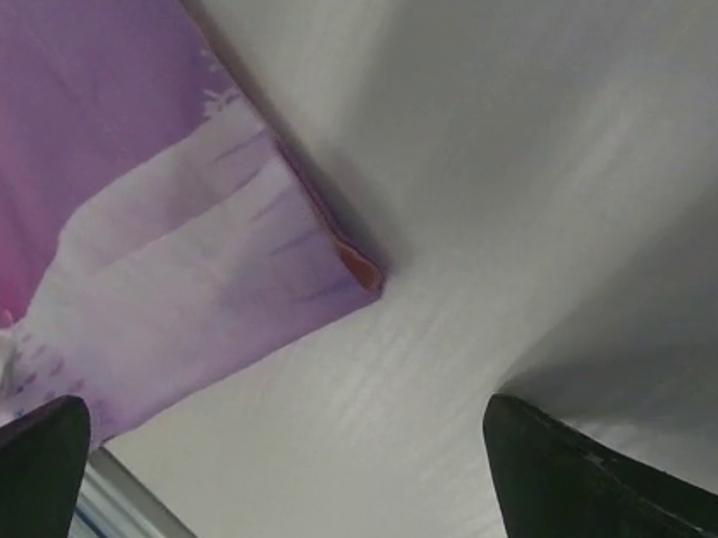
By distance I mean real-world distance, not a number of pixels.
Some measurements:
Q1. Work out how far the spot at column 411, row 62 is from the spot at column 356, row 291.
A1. 1.9 in or so.

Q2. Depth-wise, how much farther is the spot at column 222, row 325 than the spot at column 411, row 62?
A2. It's 2.5 in farther away.

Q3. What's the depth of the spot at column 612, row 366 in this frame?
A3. Its depth is about 4.8 in.

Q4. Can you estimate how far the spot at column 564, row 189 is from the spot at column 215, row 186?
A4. Looks like 3.1 in.

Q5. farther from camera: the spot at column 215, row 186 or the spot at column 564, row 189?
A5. The spot at column 215, row 186.

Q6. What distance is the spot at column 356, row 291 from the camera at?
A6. Roughly 5.6 in from the viewpoint.

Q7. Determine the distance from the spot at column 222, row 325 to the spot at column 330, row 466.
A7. About 1.9 in, straight-line.

